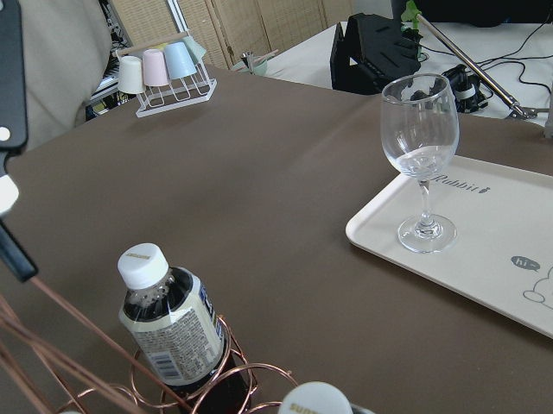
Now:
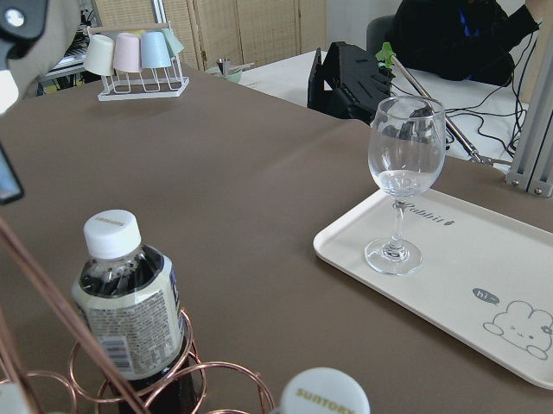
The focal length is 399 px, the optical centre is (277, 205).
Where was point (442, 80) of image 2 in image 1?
[477, 29]
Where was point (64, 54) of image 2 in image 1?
[102, 76]
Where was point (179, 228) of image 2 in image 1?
[221, 233]
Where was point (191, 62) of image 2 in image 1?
[219, 60]
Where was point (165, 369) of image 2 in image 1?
[212, 371]
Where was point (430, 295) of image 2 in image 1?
[467, 269]
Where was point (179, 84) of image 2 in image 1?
[207, 87]
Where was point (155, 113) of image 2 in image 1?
[189, 121]
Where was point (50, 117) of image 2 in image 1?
[98, 142]
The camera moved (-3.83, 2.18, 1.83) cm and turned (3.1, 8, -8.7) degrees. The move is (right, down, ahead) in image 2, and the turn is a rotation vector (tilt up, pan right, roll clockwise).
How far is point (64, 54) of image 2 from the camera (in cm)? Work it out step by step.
In image 1: (102, 76)
Lens distortion: small
With the camera's turn undone = (102, 76) rotated by (-3.1, -8, 8.7) degrees = (57, 61)
Shift in x = 57 - 64 = -7 px, too small to triangulate
Estimated depth ≈ 172.2 cm
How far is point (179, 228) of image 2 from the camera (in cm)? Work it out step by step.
In image 1: (221, 233)
Lens distortion: small
With the camera's turn undone = (221, 233) rotated by (-3.1, -8, 8.7) degrees = (157, 242)
Shift in x = 157 - 179 = -22 px
Pixels from centre = 157 - 277 = -120 px
Depth = (focal length · move right - pixels from centre · move ahead) / shift = (399 · (-3.83) - (-120) · 1.83) / (-22) = (-1528.17 - (-219.6)) / (-22) = -1308.57 / (-22) = 59.5 cm
